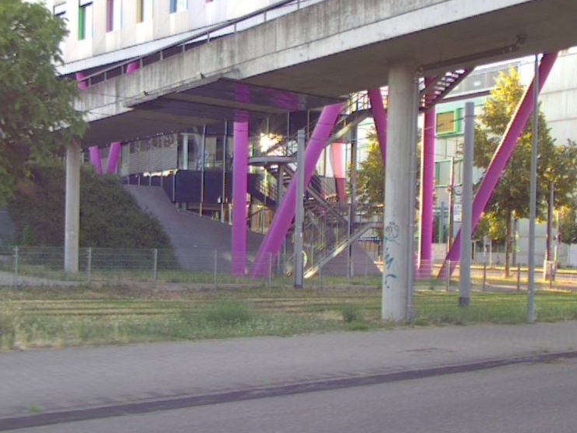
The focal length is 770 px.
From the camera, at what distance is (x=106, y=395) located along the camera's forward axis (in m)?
7.59

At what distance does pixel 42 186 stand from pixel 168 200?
7.95 meters

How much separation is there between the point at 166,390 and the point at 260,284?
70.7ft

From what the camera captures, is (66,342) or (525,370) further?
(525,370)

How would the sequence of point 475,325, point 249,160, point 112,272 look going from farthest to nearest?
point 249,160 → point 112,272 → point 475,325

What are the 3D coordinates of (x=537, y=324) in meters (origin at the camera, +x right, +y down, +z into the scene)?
(5.48, 2.37, 18.24)

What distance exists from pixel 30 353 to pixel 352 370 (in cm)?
426

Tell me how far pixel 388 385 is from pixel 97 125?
22.9m

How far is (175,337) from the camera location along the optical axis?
12.2 meters

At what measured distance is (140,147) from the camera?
4768cm

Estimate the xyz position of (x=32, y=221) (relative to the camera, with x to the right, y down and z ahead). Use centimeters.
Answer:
(-1279, 16, 3695)

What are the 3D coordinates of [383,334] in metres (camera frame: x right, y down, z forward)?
(1.70, 2.11, 14.58)

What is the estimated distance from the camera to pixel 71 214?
32624 mm

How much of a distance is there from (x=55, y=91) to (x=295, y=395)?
6.92 metres

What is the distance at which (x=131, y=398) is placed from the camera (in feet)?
25.3

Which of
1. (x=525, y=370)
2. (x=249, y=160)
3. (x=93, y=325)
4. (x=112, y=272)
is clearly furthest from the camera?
(x=249, y=160)

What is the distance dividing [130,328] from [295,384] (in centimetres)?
419

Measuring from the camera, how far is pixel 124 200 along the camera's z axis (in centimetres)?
4229

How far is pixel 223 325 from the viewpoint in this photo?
44.7ft

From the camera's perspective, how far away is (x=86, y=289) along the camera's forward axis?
79.8 feet

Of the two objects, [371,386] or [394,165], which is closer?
[371,386]

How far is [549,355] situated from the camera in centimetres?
1380
